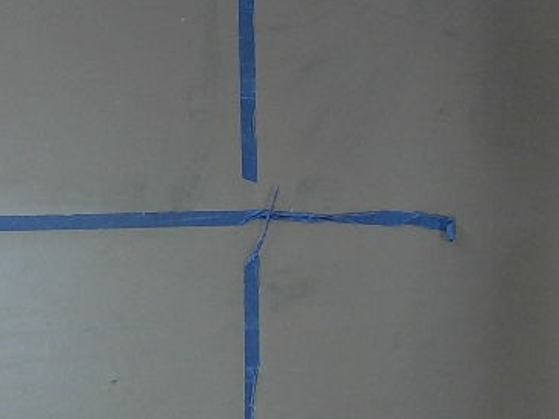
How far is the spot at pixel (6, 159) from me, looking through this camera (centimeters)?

Close to 44.5 centimeters.

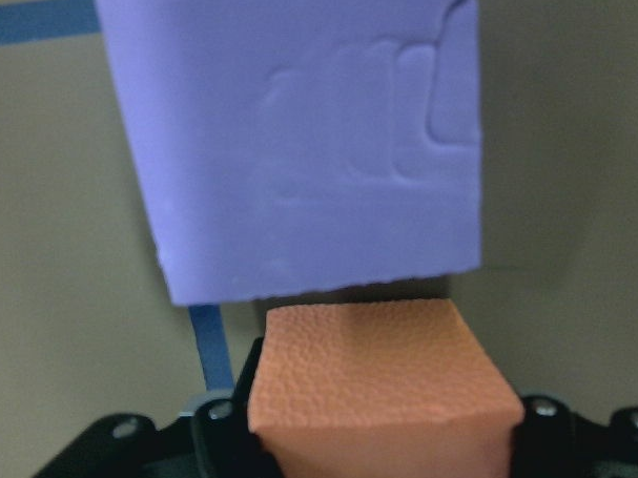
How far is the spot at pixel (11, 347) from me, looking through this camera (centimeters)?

Close to 16.7 centimeters.

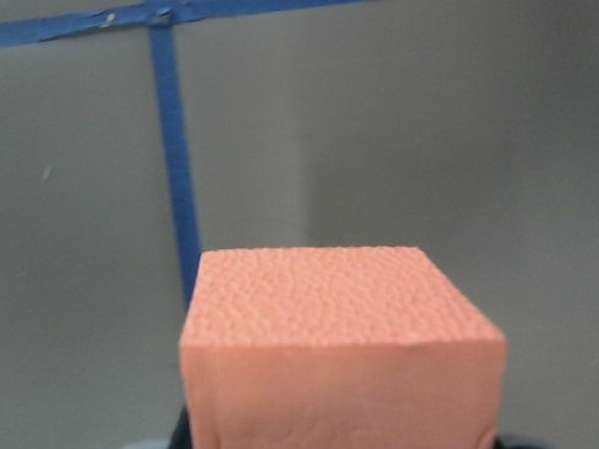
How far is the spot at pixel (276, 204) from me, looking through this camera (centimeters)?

Close to 23.4 centimeters.

